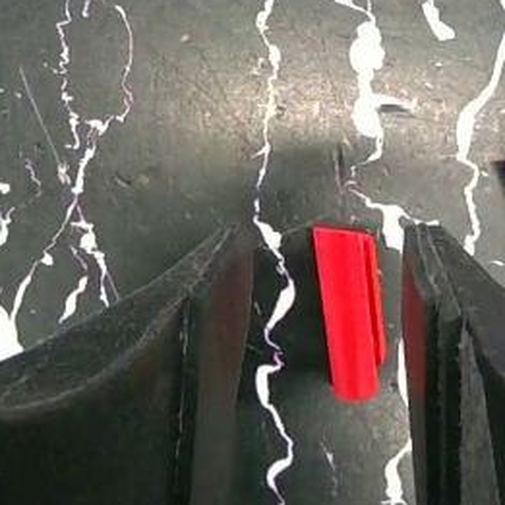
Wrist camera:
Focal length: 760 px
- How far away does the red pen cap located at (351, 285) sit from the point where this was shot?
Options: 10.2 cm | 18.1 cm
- 18.1 cm
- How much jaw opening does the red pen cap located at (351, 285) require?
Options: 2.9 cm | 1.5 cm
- 1.5 cm
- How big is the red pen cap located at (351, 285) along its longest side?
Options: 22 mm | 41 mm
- 41 mm
